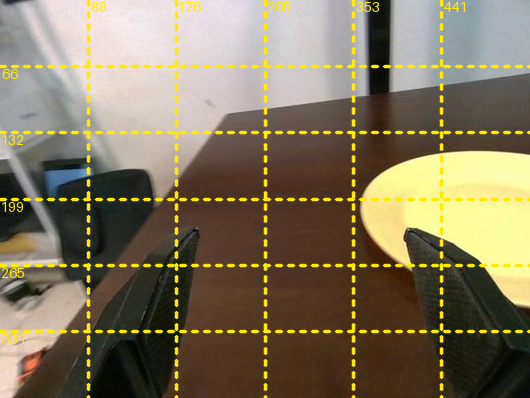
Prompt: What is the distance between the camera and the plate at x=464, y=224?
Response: Its depth is about 271 mm.

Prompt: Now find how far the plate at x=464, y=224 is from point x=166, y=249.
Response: Roughly 260 mm in a straight line.

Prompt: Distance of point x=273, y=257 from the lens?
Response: Point x=273, y=257 sits about 283 mm away.

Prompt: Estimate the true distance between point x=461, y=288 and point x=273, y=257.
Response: About 211 mm.

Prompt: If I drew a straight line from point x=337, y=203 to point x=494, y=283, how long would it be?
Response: Estimated: 261 mm.

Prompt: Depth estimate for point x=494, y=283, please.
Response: 77 mm, roughly.

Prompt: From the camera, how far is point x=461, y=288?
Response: Depth: 78 mm.

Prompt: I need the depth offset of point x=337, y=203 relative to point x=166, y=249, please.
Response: My estimate is 247 mm.

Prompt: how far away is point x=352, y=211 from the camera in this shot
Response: I'd estimate 319 mm.

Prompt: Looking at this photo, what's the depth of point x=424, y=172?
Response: 337 mm from the camera.

